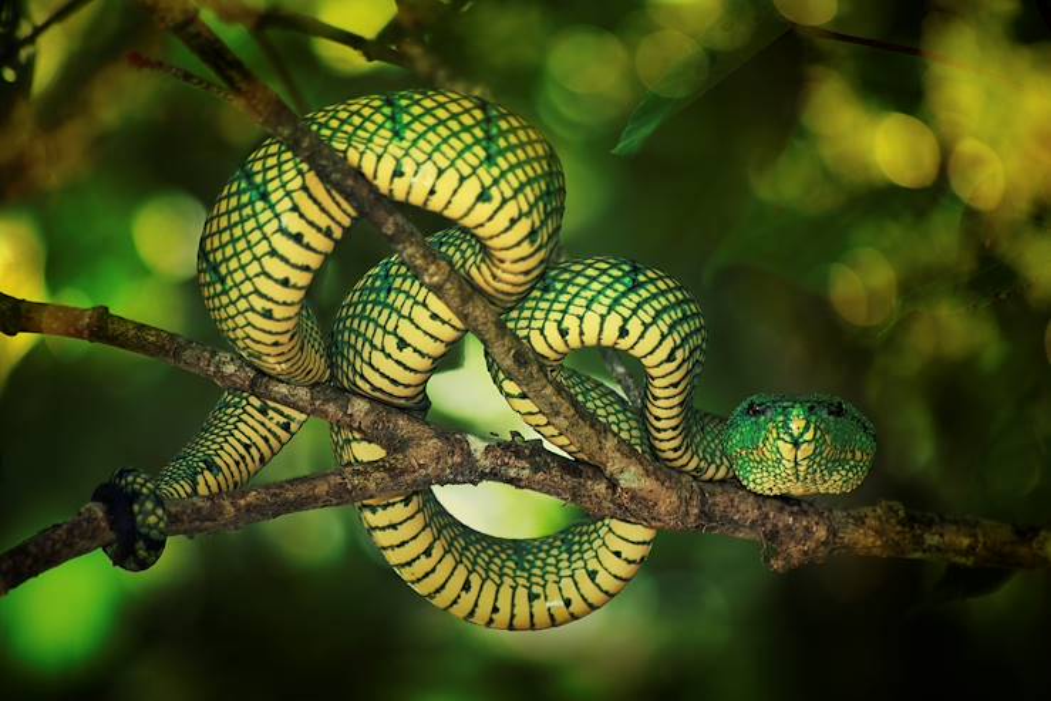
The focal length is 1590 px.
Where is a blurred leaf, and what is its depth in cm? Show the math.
Pixel: (716, 76)
Edges: (613, 148), (782, 19)
Span in pixels = √((782 - 613)² + (148 - 19)²) = 213 px
Physical span ≈ 5.5 cm
Depth = focal length × physical span / span in pixels = 1590 × 5.5 / 213 = 41.1 cm
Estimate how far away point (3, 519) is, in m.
0.502
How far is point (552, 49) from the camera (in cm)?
50.5
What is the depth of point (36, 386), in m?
0.499
